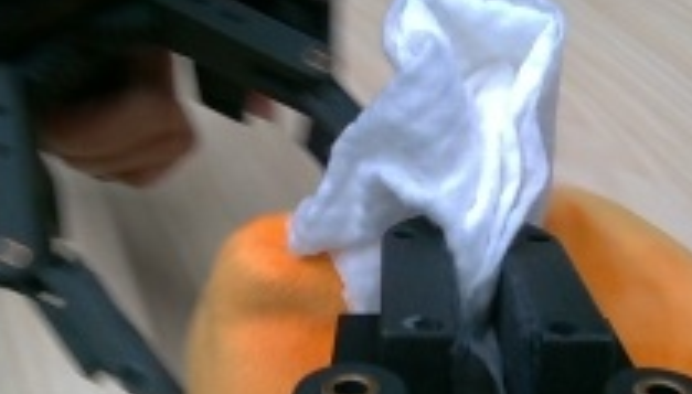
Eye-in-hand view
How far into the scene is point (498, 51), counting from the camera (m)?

0.115

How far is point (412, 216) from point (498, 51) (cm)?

3.1

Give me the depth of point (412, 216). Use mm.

106

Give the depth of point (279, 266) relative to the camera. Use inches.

4.5

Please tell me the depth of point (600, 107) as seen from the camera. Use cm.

31.4

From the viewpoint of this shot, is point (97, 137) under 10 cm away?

no

